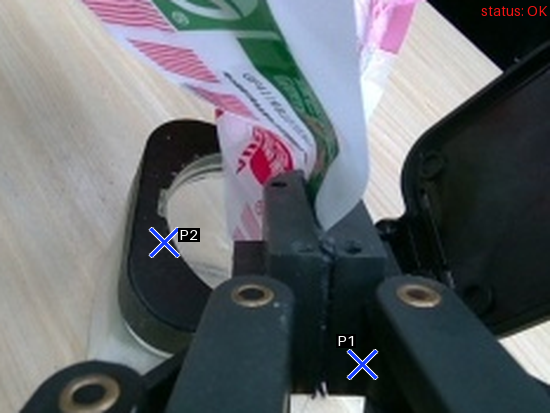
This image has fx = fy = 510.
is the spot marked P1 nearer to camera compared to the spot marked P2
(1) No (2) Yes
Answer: 2
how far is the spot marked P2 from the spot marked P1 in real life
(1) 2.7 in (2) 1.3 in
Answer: 1
